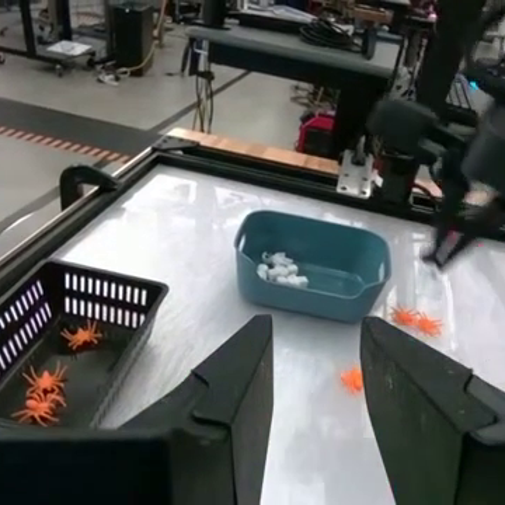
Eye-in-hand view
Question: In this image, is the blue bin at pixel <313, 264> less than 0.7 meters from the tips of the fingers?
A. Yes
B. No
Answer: A

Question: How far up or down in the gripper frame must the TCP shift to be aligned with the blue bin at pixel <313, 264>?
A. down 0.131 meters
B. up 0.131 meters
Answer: A

